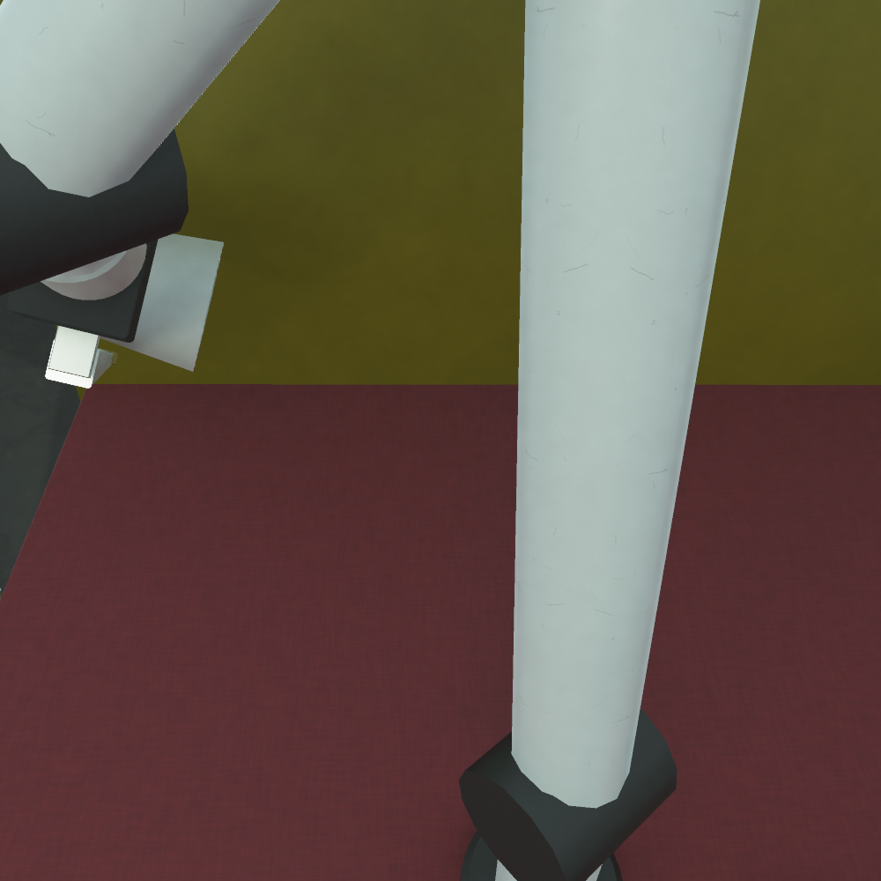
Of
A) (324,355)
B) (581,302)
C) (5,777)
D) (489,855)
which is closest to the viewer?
(581,302)

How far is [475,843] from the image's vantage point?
0.458 metres

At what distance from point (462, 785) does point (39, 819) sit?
0.882ft

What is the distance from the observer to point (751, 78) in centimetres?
60.6

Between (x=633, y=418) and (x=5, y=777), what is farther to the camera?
(x=5, y=777)

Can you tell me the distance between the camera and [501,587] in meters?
0.621

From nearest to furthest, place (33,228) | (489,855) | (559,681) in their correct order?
(33,228), (559,681), (489,855)

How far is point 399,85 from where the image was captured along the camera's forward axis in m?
0.603

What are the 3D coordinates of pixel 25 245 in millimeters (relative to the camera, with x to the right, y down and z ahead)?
(-110, -52, 237)

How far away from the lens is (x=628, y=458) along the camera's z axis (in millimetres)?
234

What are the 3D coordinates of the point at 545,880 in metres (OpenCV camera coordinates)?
(0.041, 0.173, 0.352)

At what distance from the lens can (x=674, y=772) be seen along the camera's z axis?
0.369 meters

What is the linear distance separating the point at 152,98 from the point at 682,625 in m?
0.496

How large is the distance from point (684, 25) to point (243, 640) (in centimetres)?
49.7

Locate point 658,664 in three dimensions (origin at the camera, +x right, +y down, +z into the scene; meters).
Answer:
(0.141, 0.145, 0.579)

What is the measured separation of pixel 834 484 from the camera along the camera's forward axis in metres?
0.703

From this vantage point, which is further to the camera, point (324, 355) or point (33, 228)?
point (324, 355)

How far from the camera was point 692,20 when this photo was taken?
0.168 metres

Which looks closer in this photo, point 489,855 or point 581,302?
point 581,302

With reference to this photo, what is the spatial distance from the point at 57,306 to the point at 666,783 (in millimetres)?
330

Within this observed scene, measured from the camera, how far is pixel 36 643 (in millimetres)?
579

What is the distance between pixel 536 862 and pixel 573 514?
0.178m

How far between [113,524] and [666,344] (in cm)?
53.6
